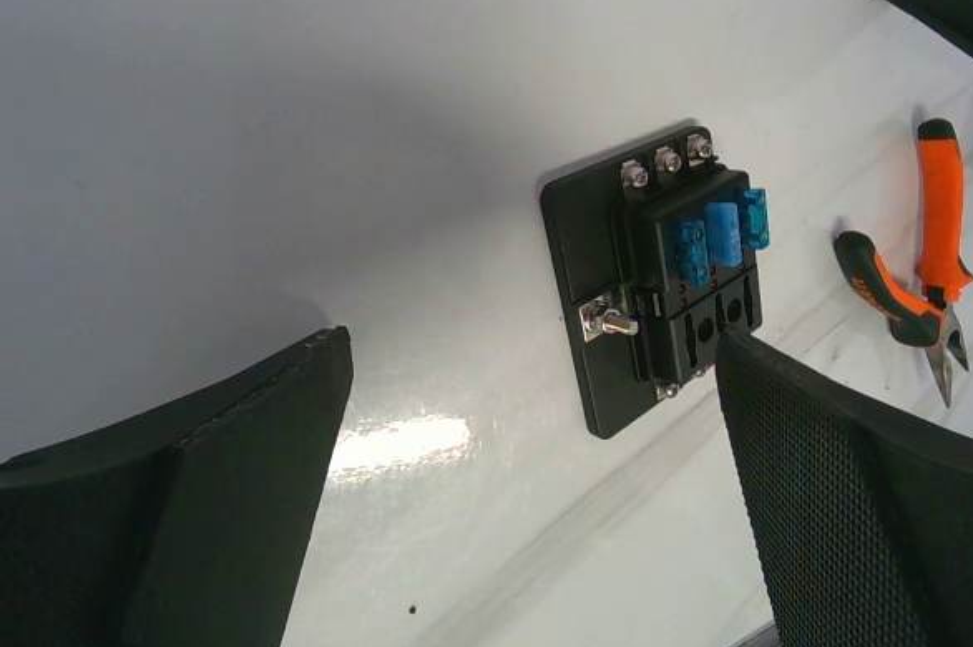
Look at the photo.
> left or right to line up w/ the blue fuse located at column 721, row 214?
The answer is right.
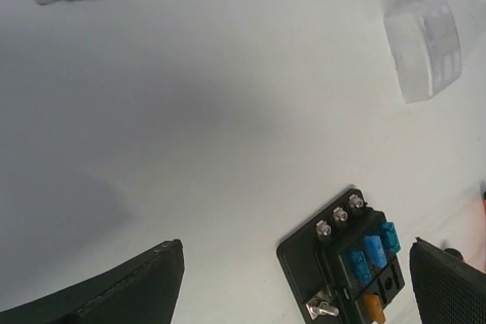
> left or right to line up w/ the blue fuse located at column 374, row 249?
The answer is right.
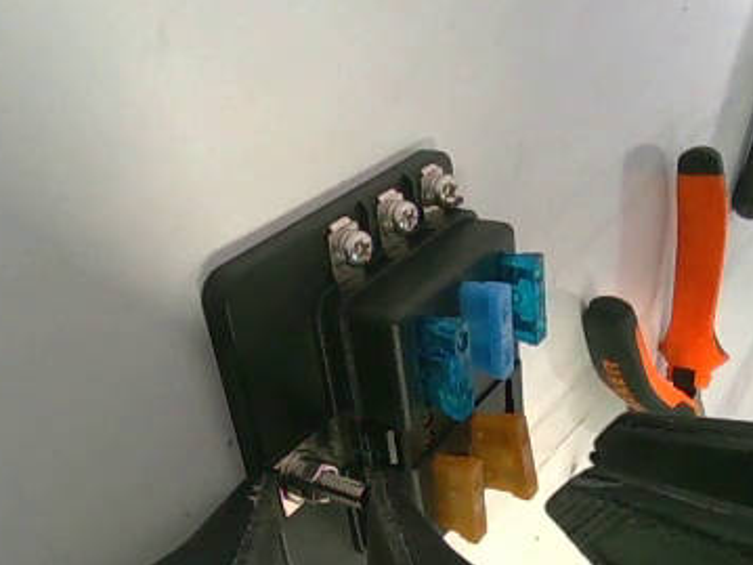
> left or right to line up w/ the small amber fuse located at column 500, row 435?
The answer is right.
